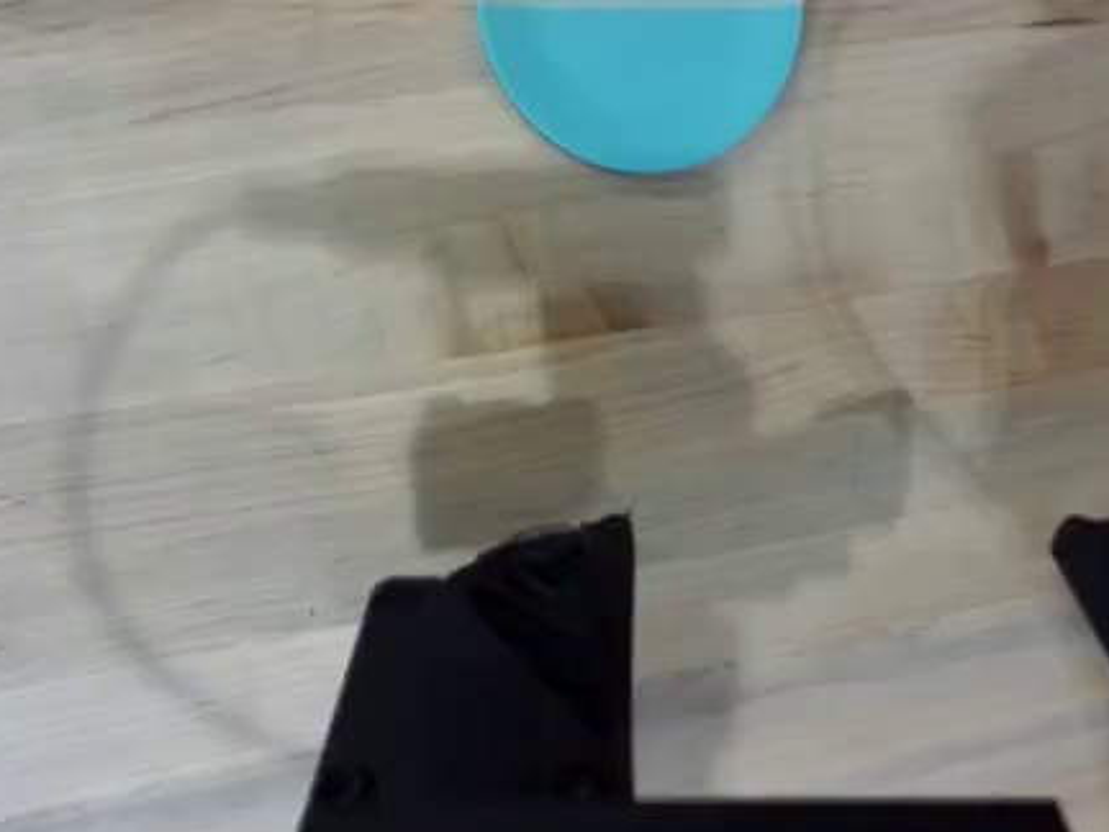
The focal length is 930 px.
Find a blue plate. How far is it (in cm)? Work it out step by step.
Position in the image: (645, 78)
Opposite edges: (504, 87), (781, 87)
Apparent size = 781 - 504 = 277 px
True size: about 9.8 cm
Depth = focal length * true size / apparent size = 930 * 9.8 / 277 = 32.9 cm
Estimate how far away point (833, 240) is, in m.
0.357
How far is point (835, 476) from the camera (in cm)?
37.3
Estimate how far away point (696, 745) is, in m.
0.383
